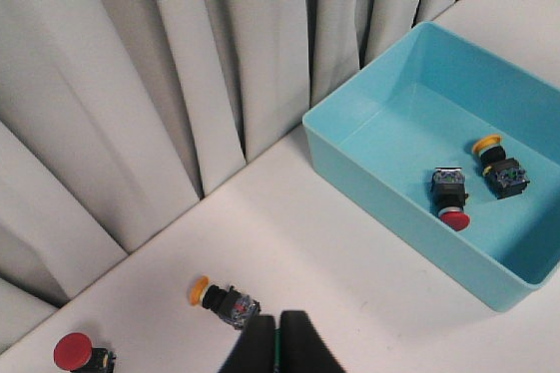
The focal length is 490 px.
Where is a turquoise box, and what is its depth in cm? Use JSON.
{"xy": [410, 115], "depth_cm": 69.6}
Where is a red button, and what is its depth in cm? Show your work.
Position in the image: (73, 351)
Edge pixels: (65, 336), (80, 367)
Size in the image = √((80 − 65)² + (367 − 336)²) = 34 px
Physical size ≈ 3.6 cm
Depth = focal length × physical size / size in the image = 490 × 3.6 / 34 = 51.9 cm
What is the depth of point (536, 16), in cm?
76.7
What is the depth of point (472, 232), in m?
0.596
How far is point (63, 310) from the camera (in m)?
0.597
